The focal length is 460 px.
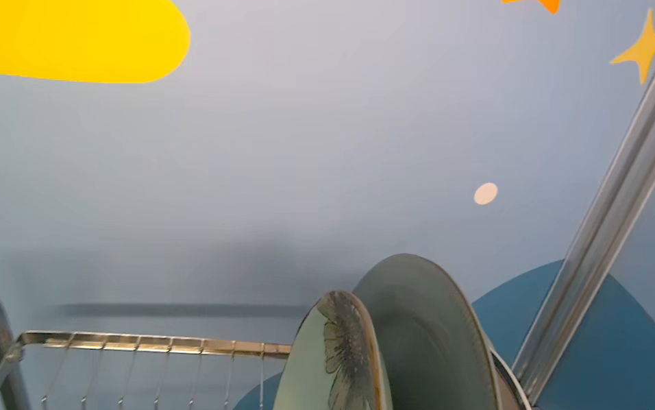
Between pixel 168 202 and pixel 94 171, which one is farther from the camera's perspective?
pixel 168 202

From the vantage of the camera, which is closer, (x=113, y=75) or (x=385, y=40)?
(x=113, y=75)

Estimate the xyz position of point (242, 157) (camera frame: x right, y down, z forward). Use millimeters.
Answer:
(-71, -38, 391)

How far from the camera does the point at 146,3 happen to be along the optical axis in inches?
12.50

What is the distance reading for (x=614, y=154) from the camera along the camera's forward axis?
0.511m

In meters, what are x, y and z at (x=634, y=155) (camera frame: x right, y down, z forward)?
(0.328, -0.048, 0.500)

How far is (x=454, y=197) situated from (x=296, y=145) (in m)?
0.182

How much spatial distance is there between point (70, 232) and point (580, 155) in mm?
503

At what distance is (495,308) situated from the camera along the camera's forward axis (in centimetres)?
58.5

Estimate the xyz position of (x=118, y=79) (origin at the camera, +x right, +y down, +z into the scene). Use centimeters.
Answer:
(-15.1, -8.4, 33.5)

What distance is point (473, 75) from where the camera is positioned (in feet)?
1.358

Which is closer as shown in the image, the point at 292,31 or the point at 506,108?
the point at 292,31

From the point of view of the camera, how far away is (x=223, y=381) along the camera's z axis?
0.519m

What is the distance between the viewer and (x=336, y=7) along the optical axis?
35.3 cm

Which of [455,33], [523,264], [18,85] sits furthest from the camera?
[523,264]

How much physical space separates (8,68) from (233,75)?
151 millimetres

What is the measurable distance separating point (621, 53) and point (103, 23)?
1.483ft

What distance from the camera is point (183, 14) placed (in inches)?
12.85

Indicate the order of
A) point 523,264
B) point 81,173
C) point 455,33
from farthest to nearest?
point 523,264 > point 455,33 > point 81,173

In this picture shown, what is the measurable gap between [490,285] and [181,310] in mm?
359

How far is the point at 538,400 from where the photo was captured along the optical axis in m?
0.654

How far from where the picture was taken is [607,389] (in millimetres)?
553

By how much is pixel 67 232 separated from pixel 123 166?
76mm
